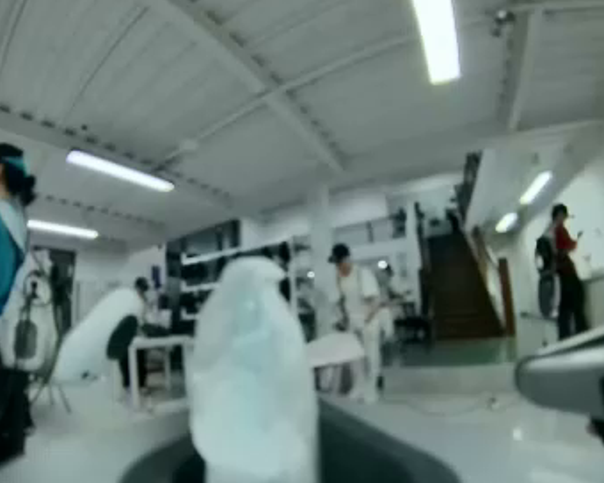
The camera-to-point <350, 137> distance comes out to 3.00 meters.
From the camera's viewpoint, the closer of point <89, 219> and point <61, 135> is point <61, 135>.
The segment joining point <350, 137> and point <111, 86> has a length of 2.46 meters.
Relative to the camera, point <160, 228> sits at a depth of 4.92 meters.
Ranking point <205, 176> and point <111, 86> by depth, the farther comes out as point <205, 176>.
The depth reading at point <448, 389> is 2.48 meters.
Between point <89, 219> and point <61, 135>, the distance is 2.25 meters.
